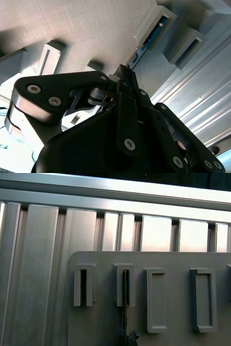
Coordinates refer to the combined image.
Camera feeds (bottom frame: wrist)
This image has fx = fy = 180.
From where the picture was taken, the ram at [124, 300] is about 15.0 centimetres away.
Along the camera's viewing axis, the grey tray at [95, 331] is 17.0 centimetres out.
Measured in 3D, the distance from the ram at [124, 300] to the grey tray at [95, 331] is 4.8 centimetres.
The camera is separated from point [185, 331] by 17.7 centimetres.
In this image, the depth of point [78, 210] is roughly 18.2 centimetres.
